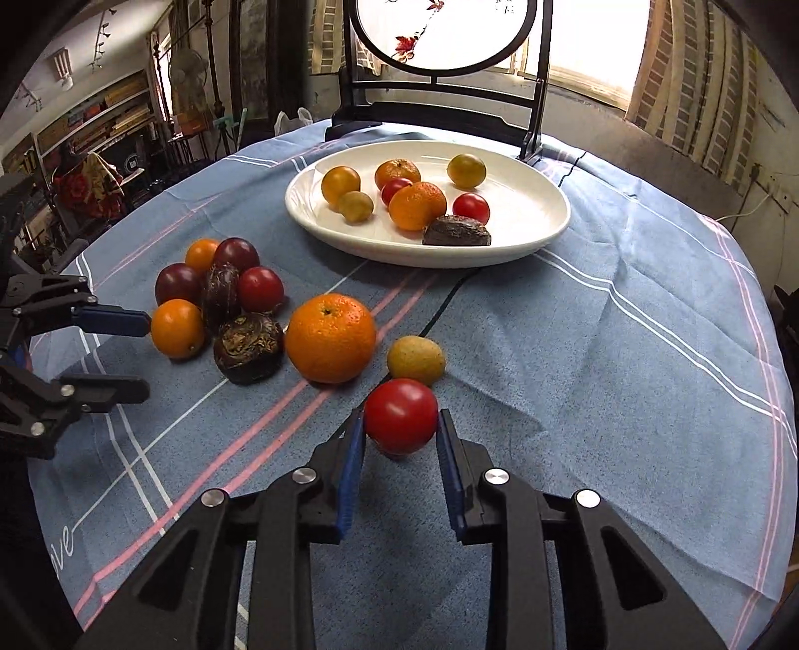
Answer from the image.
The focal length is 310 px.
Query: Considering only width, is the red tomato at (401, 415) too wide to pass between fingers opened to 1 centimetre?
Result: Yes
Query: Would a person carrying the red tomato at (401, 415) over to the blue striped cloth at (624, 400) have to move it toward the right or the left side of the photo?
Result: Right
Query: Horizontally in the photo, is the path from the blue striped cloth at (624, 400) to the small yellow-green fruit at (416, 360) to the right or to the left?
Result: Left
